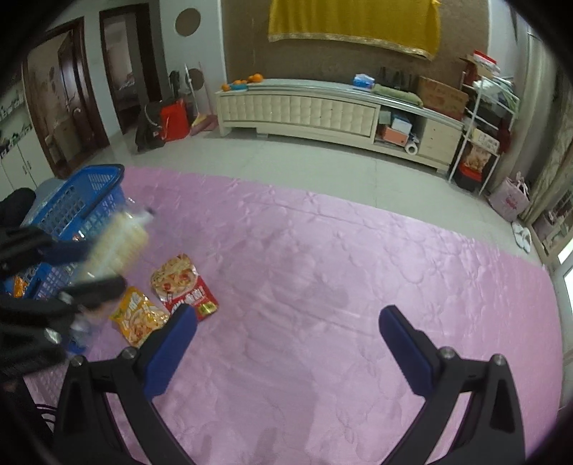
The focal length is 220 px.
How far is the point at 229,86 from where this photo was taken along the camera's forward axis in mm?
1199

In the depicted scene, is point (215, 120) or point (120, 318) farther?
point (215, 120)

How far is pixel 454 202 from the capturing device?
3.310ft

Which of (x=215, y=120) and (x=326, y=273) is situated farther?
(x=215, y=120)

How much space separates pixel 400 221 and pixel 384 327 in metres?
0.265

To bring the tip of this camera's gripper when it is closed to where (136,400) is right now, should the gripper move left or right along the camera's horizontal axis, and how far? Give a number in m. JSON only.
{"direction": "left", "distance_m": 0.050}

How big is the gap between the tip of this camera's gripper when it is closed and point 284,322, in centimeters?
10.7

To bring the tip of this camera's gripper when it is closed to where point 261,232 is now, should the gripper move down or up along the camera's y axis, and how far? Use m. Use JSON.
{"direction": "up", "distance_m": 0.052}

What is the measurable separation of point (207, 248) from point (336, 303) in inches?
7.22

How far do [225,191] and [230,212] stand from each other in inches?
2.21

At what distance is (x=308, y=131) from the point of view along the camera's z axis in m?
1.282

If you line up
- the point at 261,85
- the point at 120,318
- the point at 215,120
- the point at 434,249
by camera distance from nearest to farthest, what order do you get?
the point at 120,318 → the point at 434,249 → the point at 261,85 → the point at 215,120

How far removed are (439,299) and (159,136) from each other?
2.004 meters

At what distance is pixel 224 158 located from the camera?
1270 millimetres

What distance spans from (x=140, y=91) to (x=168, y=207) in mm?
3590

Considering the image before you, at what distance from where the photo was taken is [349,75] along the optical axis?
116.1 cm

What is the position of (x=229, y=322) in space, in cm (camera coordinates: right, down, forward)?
(-6.5, 8.7, 22.3)

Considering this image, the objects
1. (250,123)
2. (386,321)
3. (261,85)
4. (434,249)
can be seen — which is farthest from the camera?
(250,123)

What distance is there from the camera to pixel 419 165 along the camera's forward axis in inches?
48.10

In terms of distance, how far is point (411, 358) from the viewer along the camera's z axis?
0.229ft

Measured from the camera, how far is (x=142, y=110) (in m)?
1.238

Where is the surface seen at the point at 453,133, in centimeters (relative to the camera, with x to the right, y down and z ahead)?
(100.5, -67.4, 93.0)

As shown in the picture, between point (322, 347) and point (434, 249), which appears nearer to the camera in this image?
point (322, 347)

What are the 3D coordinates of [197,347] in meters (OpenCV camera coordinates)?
(-0.099, 0.112, 0.203)

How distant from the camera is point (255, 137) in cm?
142.4

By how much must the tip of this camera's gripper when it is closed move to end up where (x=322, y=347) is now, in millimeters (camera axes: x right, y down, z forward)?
(34, 71, 77)

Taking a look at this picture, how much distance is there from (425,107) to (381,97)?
0.970 feet
